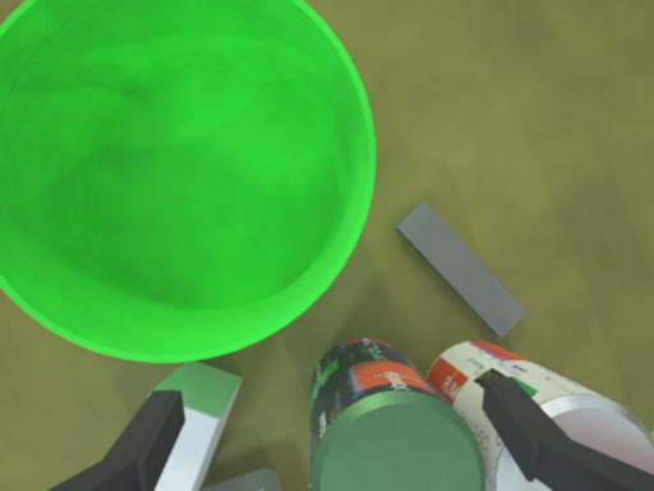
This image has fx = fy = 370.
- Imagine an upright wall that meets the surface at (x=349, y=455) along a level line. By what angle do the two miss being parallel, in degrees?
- Approximately 90 degrees
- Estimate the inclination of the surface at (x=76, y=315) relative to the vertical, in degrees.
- Approximately 4 degrees
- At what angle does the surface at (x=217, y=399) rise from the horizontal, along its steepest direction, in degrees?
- Approximately 90 degrees
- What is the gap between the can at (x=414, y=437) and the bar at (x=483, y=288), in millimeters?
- Approximately 57 millimeters
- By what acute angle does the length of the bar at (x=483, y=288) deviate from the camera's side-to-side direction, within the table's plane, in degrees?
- Approximately 47 degrees
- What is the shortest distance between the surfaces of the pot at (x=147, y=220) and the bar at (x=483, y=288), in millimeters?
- Approximately 39 millimeters
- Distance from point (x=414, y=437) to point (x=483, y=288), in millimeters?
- Approximately 138 millimeters
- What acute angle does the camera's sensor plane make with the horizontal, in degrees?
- Approximately 3 degrees
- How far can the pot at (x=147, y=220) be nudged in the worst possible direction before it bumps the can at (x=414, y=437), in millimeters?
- Approximately 42 millimeters
